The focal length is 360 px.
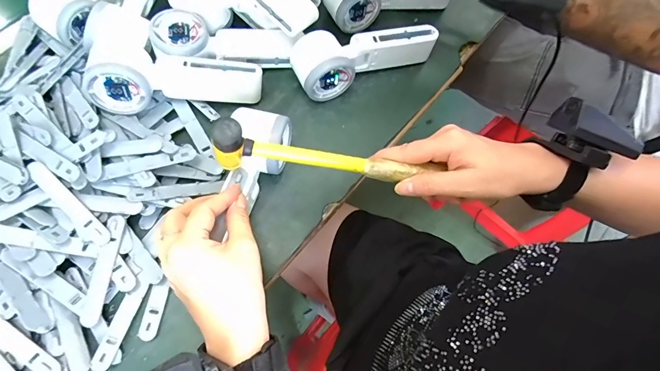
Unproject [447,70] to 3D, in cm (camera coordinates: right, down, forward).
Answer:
(14.7, -14.4, 45.6)

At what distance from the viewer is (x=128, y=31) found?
384mm

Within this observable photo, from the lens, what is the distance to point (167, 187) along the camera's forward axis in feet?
1.170

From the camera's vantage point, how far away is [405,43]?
0.410 m

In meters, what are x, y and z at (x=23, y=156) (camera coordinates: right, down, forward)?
(-0.280, -0.026, 0.332)

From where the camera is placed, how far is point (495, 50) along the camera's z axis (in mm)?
580

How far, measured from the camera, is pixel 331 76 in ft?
1.285

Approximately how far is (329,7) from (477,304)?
37.8cm

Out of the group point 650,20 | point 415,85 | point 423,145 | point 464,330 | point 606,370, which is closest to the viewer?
point 606,370

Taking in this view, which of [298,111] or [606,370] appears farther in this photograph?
[298,111]

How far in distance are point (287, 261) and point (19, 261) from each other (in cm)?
22.4

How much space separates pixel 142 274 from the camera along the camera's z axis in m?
0.338

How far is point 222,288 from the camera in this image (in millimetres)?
257

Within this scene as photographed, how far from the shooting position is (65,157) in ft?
1.079

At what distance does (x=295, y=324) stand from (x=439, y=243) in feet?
2.111

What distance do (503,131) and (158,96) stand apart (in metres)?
0.635

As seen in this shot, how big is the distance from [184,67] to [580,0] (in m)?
0.391

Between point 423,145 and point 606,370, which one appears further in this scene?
point 423,145

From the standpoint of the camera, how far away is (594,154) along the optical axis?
28.5cm

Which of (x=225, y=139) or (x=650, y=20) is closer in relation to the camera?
(x=225, y=139)

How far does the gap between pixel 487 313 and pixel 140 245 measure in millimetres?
301

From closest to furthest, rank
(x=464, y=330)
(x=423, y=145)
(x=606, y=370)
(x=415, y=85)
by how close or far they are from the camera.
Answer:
1. (x=606, y=370)
2. (x=464, y=330)
3. (x=423, y=145)
4. (x=415, y=85)

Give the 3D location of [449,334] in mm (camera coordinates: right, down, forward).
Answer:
(77, 97, 235)
